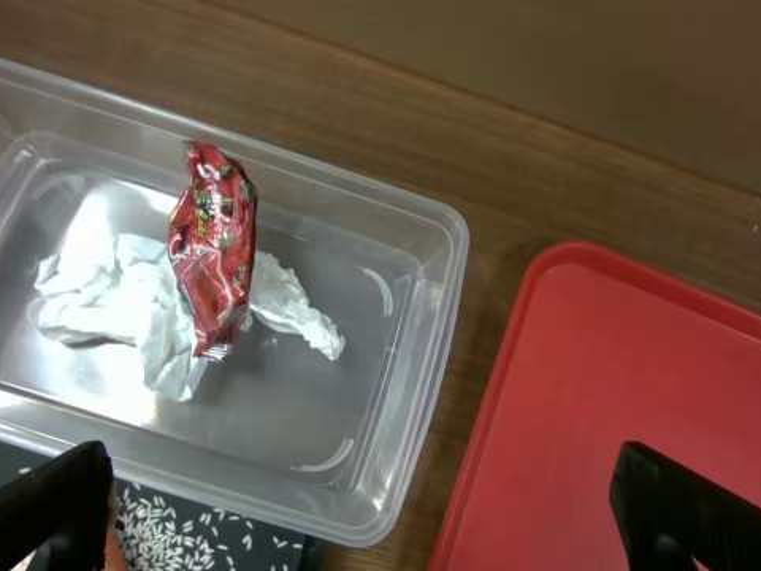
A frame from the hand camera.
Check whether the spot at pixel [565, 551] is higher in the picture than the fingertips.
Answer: No.
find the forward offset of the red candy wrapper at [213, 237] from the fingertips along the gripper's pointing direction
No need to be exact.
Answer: 0.22 m.
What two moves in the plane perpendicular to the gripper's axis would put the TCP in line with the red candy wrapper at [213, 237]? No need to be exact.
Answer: Left by 0.09 m / down by 0.04 m.
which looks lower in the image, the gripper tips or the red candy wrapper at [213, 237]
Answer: The gripper tips.
